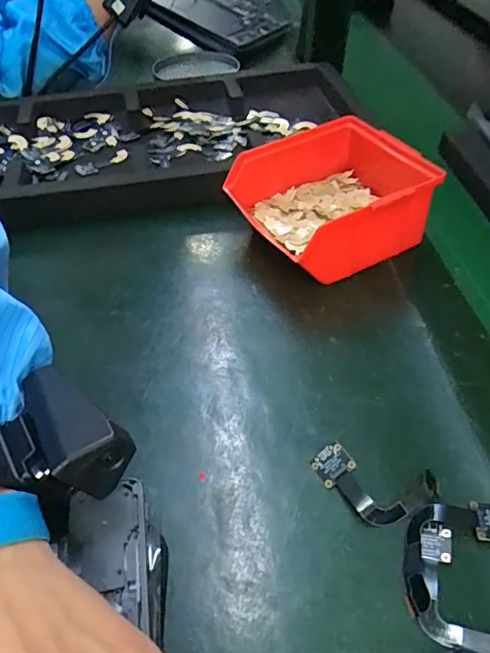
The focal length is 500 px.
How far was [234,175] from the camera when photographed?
42.0cm

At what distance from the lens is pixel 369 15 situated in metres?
0.807

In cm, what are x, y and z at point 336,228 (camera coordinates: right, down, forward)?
(6.2, -6.6, 33.7)

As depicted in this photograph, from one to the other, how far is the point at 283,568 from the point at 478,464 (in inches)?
4.91

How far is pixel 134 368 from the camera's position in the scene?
342 millimetres

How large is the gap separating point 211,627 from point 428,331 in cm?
23.0

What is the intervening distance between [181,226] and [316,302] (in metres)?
0.154

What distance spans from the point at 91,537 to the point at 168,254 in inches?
9.87

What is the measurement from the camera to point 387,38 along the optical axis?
876mm

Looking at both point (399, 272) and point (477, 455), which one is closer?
point (477, 455)

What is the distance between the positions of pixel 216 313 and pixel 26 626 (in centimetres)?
24.2

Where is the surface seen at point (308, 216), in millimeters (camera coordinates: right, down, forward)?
(53, -92, 419)

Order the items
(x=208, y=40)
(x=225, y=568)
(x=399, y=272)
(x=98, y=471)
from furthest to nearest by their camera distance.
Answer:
(x=208, y=40), (x=399, y=272), (x=225, y=568), (x=98, y=471)

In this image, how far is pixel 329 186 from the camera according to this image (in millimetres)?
437

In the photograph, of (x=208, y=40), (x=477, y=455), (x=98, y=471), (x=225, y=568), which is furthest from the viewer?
(x=208, y=40)

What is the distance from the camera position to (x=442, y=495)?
268 millimetres

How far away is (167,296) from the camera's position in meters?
0.393

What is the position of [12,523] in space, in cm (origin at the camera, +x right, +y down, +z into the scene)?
(-9.2, 7.8, 19.8)

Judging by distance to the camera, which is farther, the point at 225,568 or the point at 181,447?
the point at 181,447

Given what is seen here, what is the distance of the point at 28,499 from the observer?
209mm

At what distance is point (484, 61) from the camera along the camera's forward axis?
0.773m

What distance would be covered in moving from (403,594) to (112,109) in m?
0.552

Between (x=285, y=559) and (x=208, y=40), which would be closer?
(x=285, y=559)
